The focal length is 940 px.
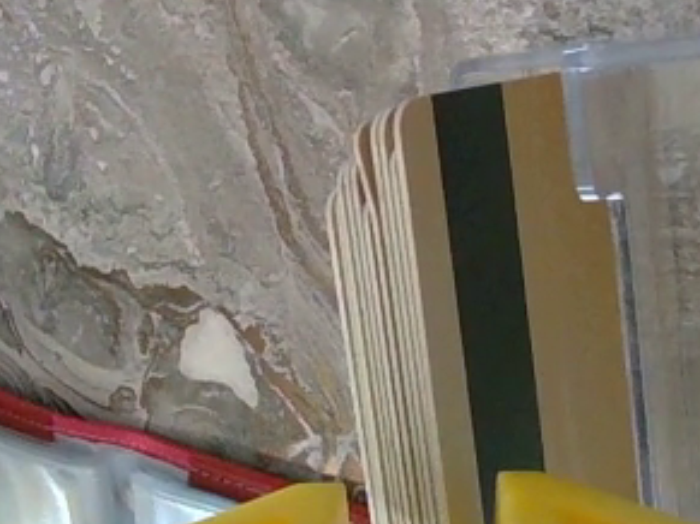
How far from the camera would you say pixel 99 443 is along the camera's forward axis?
22.0 cm

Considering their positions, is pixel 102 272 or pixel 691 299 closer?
pixel 691 299

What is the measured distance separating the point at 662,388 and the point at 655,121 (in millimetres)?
40

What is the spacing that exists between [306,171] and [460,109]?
75mm

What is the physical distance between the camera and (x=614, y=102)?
13.3 cm

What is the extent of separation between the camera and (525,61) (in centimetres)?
14.0

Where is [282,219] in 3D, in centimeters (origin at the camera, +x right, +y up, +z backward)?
(-1.2, 0.8, -17.7)

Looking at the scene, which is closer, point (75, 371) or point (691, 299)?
point (691, 299)

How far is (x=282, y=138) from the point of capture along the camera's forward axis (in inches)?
6.76

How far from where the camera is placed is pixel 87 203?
0.21 m

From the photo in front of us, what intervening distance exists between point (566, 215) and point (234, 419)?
0.11 m

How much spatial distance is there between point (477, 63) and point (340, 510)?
0.261 feet

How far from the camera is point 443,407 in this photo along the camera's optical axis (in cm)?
9.7

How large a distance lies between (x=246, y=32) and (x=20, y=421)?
0.381 ft

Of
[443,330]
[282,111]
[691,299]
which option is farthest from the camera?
[282,111]

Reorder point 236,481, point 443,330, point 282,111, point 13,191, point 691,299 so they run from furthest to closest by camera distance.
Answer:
point 13,191 > point 236,481 > point 282,111 > point 691,299 > point 443,330

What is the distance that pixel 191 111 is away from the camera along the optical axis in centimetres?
18.4

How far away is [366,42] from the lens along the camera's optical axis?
0.511ft

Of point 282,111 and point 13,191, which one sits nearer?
point 282,111

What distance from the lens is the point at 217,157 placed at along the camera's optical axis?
0.598 feet

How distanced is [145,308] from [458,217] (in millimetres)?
122

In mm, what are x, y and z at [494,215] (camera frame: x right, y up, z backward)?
(15, 5, -99)

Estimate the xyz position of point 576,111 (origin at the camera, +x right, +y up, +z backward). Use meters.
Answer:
(0.034, 0.023, -0.137)
